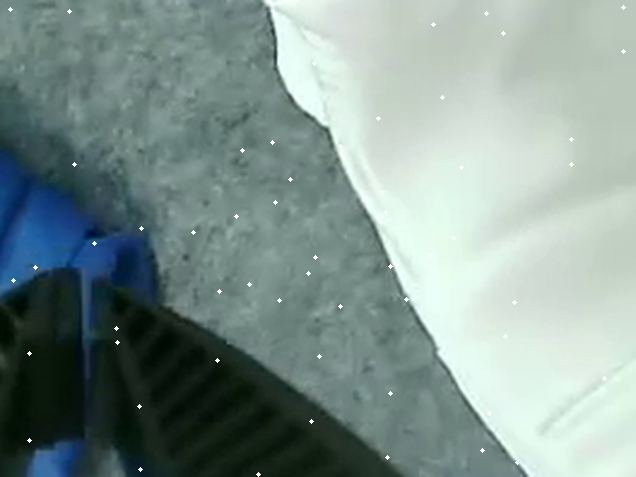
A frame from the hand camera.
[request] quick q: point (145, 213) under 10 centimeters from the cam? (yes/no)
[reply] No.
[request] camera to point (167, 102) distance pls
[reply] 26 centimeters.
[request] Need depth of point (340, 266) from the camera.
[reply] 26 centimeters.
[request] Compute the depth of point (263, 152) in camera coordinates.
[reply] 26 centimeters.
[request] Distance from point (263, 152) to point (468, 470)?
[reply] 8 centimeters.
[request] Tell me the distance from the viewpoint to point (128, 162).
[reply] 26 centimeters.
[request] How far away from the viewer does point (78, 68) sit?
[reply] 27 centimeters.
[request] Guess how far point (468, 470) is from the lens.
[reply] 25 centimeters.
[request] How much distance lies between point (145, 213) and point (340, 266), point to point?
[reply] 5 centimeters.
